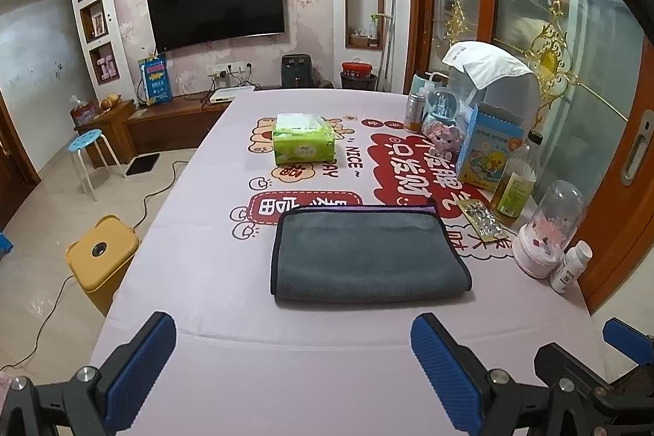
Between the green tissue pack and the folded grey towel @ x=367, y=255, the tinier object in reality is the green tissue pack.
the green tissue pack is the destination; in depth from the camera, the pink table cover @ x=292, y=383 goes farther
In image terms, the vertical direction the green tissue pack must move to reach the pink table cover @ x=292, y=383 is down.
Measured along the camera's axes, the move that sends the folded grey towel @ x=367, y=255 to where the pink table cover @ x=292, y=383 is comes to 0.115m to the left, 0.148m down and 0.109m back.
